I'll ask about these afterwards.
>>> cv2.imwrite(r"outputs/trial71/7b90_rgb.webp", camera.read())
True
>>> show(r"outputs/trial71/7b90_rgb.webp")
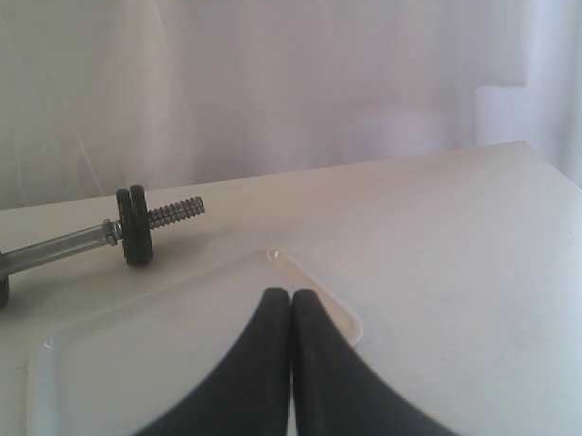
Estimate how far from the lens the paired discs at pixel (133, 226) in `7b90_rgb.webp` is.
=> 524 mm.
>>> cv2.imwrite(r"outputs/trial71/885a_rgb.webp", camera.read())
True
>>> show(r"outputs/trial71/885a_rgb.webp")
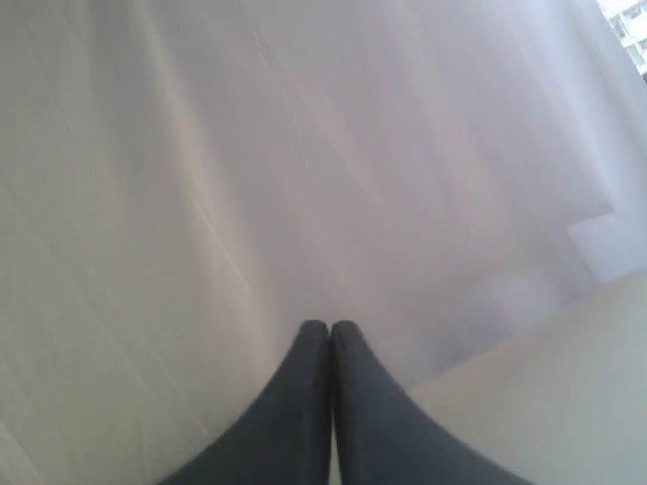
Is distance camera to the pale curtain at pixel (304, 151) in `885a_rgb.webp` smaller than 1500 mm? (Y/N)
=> Y.
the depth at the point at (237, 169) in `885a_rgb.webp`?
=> 710 mm.
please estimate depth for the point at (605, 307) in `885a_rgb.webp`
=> 636 mm.
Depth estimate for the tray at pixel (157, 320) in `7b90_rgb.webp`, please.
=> 482 mm.
